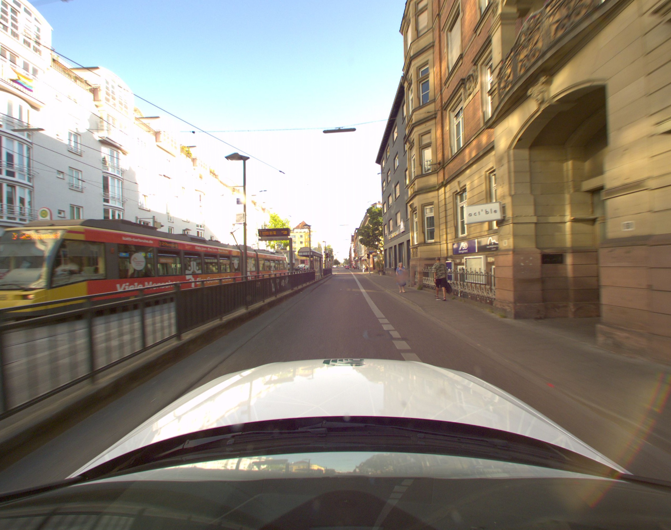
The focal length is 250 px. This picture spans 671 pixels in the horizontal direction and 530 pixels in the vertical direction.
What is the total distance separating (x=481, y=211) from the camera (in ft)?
23.4

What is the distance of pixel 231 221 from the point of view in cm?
4691

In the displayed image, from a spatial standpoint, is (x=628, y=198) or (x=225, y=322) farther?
(x=225, y=322)

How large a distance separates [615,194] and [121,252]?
1346 centimetres

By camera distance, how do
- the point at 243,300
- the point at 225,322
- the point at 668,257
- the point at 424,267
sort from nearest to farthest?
the point at 668,257 → the point at 225,322 → the point at 243,300 → the point at 424,267

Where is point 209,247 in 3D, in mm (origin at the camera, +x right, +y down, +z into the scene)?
(-7920, -939, 15235)

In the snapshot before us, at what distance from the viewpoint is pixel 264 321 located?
706 cm

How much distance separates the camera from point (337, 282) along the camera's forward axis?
22873 mm

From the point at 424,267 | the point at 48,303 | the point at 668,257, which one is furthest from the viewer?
the point at 424,267

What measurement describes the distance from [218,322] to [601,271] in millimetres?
7257

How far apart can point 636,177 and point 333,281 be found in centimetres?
2180

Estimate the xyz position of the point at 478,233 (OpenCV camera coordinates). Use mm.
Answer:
(5519, -1200, 10042)

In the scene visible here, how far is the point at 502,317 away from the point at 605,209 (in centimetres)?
340

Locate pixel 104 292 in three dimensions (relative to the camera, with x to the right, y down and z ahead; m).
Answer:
(-7.95, 0.96, 8.46)

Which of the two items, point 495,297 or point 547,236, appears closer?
point 547,236

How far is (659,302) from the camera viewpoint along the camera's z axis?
361 centimetres

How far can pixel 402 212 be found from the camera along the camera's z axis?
22171 mm

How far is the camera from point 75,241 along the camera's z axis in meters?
7.78

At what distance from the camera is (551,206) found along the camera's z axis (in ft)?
22.5

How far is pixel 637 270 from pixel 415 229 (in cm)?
1242

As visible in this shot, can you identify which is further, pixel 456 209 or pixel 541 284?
pixel 456 209

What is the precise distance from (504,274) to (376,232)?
35927 millimetres

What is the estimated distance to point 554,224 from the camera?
6.85 metres
